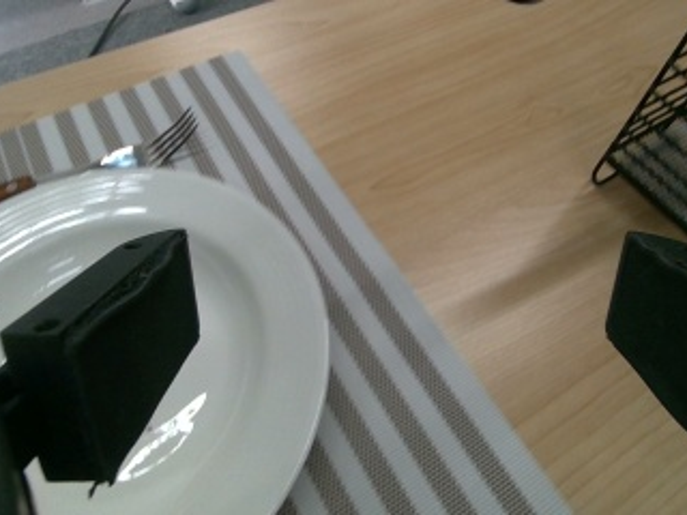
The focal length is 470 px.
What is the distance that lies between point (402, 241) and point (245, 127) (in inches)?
5.40

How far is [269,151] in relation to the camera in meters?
0.313

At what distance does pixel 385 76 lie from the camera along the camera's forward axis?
34.8cm

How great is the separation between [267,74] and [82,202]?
0.167 meters

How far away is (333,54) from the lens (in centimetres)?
36.2

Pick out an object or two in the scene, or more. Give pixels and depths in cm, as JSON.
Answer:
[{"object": "fork", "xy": [140, 151], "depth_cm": 31.3}, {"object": "plate", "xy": [252, 322], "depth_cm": 23.1}]

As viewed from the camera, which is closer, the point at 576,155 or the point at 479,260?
the point at 479,260

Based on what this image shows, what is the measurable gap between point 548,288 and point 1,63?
1.558m

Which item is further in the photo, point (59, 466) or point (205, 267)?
point (205, 267)

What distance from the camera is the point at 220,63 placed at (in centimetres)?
35.7

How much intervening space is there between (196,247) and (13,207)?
0.312 ft

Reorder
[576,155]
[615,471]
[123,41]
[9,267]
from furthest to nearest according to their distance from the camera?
[123,41], [576,155], [9,267], [615,471]

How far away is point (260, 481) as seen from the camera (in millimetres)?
185

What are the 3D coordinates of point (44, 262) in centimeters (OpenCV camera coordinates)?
(-15.4, 0.3, 24.9)

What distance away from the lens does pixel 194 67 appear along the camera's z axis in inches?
14.00

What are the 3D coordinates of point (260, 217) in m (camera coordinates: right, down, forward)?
(-0.042, -0.021, 0.244)

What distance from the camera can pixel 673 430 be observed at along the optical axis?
0.712 feet

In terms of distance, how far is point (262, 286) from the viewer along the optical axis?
23.0cm
